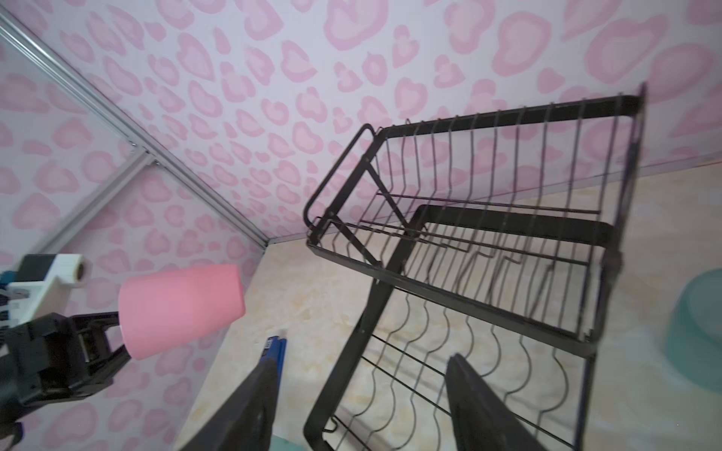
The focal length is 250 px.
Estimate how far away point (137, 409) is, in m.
0.573
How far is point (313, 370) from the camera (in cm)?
48.9
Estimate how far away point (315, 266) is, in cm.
66.1
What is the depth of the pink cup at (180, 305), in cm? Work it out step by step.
True span ≈ 7.0 cm
Edges: (173, 270), (188, 342)
Span in the image = √((188 − 173)² + (342 − 270)²) = 74 px
Distance from the camera = focal length × true span / span in the image = 250 × 7.0 / 74 = 23.6 cm
